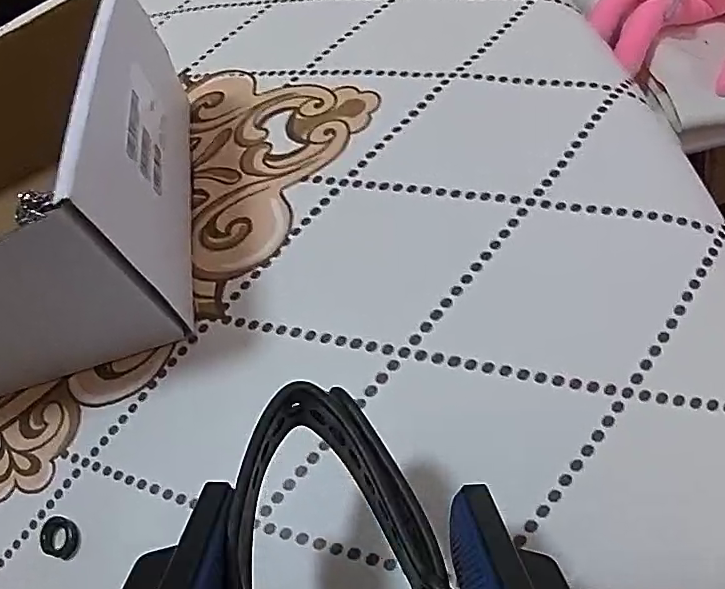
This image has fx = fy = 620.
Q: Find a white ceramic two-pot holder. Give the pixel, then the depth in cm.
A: No white ceramic two-pot holder in view.
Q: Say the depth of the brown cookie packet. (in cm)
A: Not in view.
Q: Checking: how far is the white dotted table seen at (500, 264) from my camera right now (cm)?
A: 17.8 centimetres.
